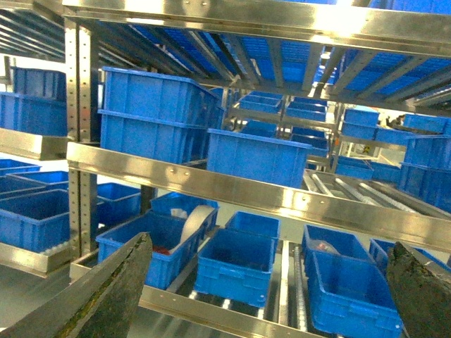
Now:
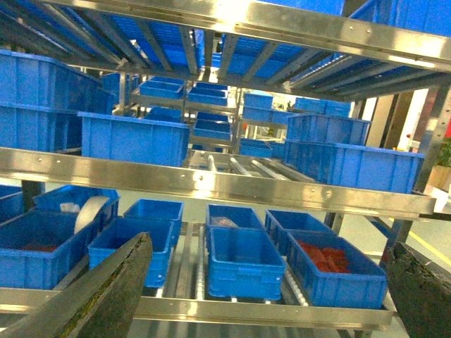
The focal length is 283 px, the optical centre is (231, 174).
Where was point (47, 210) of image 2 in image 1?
[161, 213]
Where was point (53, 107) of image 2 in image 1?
[186, 123]
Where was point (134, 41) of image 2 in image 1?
[253, 59]
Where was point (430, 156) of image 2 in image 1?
out of view
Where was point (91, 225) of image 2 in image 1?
[197, 233]
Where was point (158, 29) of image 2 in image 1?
[286, 48]
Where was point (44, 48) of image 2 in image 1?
[172, 69]
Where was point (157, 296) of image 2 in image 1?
[258, 316]
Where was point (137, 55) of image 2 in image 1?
[253, 72]
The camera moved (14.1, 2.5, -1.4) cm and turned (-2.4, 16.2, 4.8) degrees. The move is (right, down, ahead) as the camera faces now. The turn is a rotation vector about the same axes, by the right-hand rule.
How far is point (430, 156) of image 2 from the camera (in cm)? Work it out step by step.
Same point in image 1: out of view, so can't triangulate
Depth ≈ 117.7 cm
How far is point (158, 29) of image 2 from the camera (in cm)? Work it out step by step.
Same point in image 1: (286, 48)
Lens distortion: small
Corrected for the turn = (286, 48) rotated by (2.4, -16.2, -4.8) degrees = (194, 34)
Disparity in x = 194 - 158 = 36 px
Pixels from centre = 194 - 231 = -37 px
Depth = (focal length · move right - pixels from centre · move ahead) / disparity = (283 · 14.1 - (-37) · (-1.4)) / 36 = (3990.3 - 51.8) / 36 = 3938.5 / 36 = 109.4 cm
